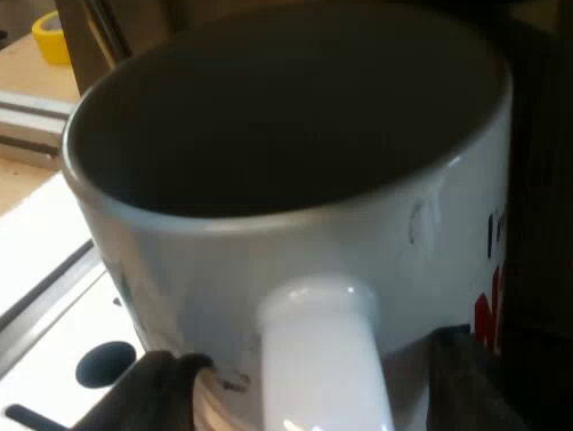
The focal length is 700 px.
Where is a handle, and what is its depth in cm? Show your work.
Pixel: (320, 337)
Edges: (263, 396), (385, 385)
Span in pixels = √((385 - 263)² + (396 - 385)²) = 122 px
Actual span ≈ 1.5 cm
Depth = focal length × actual span / span in pixels = 700 × 1.5 / 122 = 8.6 cm
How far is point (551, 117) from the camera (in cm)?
15.6
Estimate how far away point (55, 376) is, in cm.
21.8
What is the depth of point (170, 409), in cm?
11.1
